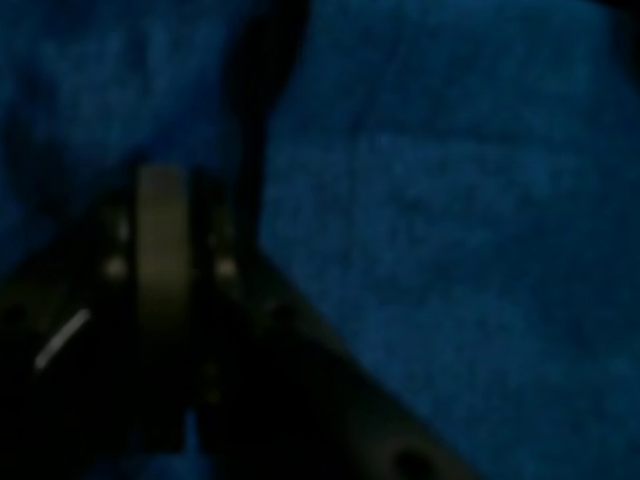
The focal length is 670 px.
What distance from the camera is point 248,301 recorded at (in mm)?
89

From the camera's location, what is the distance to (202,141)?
12.2 centimetres

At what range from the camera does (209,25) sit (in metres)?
0.12

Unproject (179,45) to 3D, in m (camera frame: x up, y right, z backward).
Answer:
(0.035, -0.025, -0.118)

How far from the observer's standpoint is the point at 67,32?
0.351ft

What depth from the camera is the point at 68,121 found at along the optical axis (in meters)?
0.11

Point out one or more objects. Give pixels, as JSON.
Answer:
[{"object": "shirt", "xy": [525, 289]}]

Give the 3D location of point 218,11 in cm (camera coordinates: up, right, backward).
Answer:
(4.2, -1.9, -12.2)

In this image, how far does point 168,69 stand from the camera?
11.7cm

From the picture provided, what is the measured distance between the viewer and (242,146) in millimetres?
127

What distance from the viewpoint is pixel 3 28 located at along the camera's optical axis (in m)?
0.10
